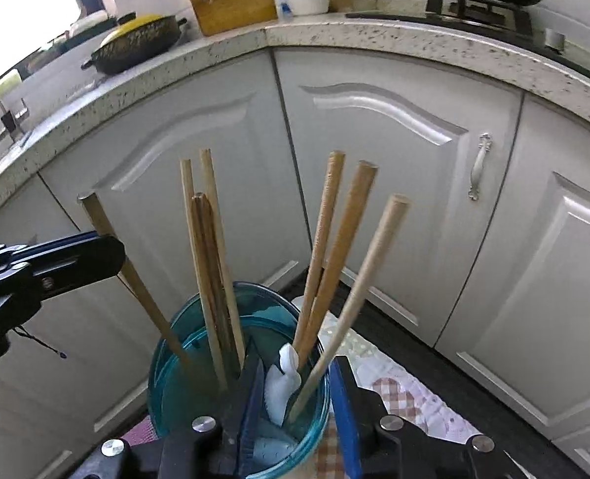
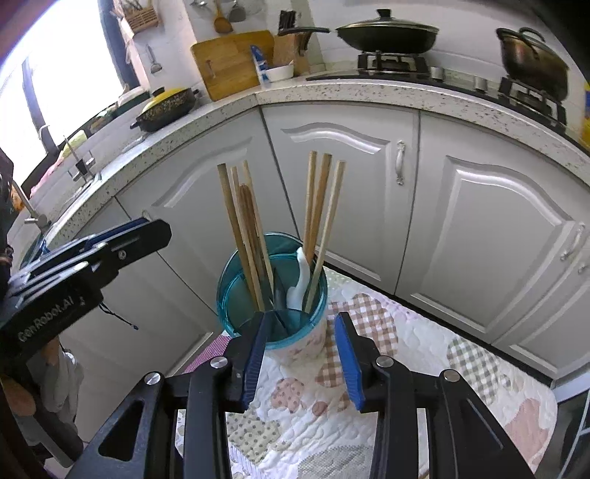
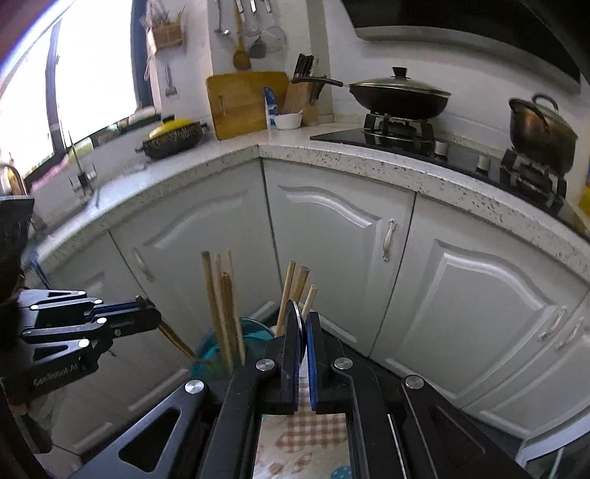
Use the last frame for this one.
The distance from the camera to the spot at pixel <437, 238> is 38.2 centimeters.
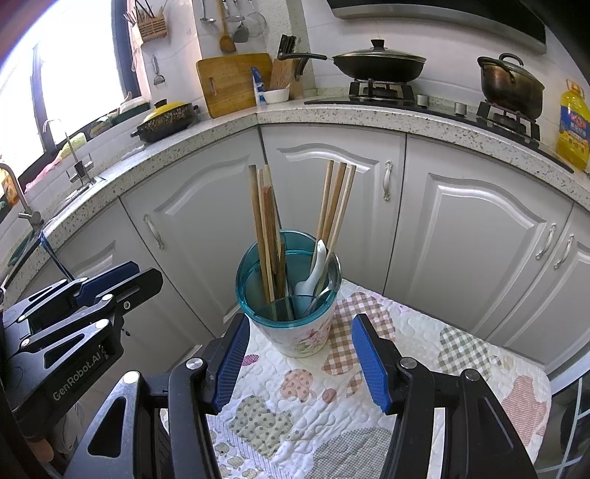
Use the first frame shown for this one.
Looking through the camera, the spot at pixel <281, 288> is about 91.9 centimeters away.
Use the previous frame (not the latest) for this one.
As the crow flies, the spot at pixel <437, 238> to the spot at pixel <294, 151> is 37.3 centimeters.
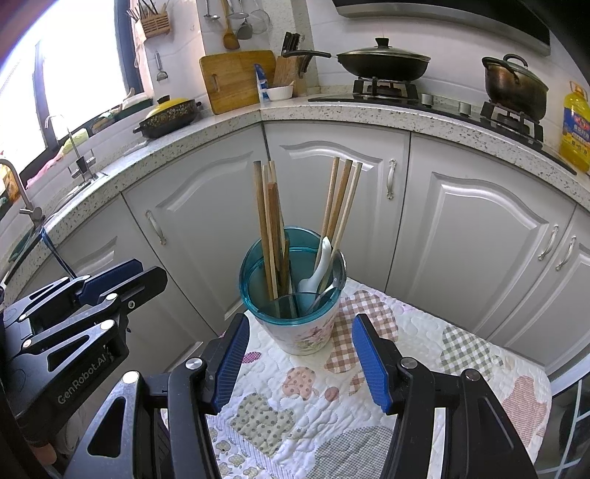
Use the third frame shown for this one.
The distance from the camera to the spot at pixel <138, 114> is 65.3 centimeters.
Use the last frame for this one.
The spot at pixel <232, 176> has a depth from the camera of 62.5 centimeters.
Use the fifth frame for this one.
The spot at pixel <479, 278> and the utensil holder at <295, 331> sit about 56.2 centimeters from each other.
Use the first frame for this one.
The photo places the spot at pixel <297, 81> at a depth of 52.7 centimeters.
